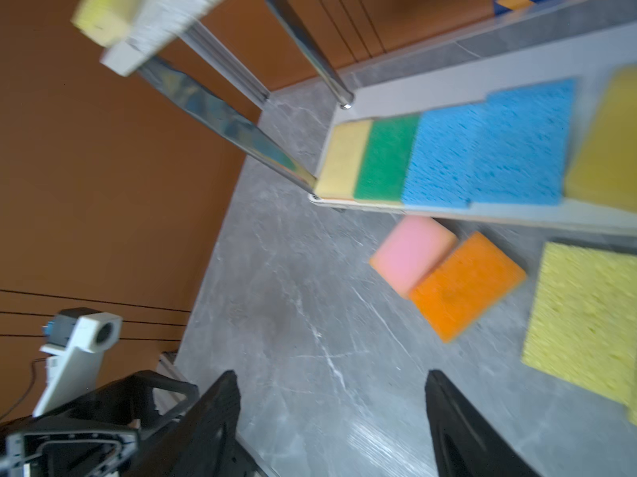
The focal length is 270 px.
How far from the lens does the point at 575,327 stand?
248 millimetres

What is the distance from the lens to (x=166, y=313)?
71.9cm

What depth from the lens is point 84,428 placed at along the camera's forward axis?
224 millimetres

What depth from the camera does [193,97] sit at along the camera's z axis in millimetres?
272

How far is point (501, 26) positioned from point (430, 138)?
0.843 ft

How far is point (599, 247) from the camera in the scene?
263mm

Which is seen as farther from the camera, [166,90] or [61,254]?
[61,254]

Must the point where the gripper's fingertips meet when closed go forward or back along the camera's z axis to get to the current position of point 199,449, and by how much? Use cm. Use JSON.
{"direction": "back", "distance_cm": 2.5}

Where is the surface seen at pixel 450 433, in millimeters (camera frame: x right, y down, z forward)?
(38, 52, 76)

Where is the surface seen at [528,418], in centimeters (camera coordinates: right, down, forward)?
(21.0, 16.8, 26.1)

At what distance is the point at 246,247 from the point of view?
0.627 m

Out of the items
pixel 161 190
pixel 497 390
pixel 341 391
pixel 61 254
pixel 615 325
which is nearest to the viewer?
pixel 615 325

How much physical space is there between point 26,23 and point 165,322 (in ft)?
2.015

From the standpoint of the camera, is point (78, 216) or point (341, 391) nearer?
point (341, 391)

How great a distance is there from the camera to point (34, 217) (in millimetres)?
523

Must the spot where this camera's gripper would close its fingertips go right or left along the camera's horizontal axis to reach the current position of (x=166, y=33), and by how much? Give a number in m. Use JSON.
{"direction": "left", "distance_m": 0.100}

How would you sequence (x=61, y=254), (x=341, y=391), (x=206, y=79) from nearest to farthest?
(x=341, y=391)
(x=61, y=254)
(x=206, y=79)

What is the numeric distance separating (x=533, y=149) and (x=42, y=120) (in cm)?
77.3

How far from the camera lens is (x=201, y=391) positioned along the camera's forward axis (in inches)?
22.69

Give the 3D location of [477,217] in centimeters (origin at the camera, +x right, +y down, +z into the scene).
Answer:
(17.6, -2.2, 28.6)

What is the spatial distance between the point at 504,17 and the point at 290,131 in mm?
454

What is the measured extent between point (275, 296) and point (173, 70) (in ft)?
1.220

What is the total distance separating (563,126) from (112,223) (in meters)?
0.778

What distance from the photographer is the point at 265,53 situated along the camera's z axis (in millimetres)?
676

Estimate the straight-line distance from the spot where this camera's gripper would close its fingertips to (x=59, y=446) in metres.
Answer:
0.268

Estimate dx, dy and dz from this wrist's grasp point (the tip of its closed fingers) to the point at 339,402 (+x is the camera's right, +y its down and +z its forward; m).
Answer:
(0.027, 0.170, 0.288)

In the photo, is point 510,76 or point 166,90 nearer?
point 166,90
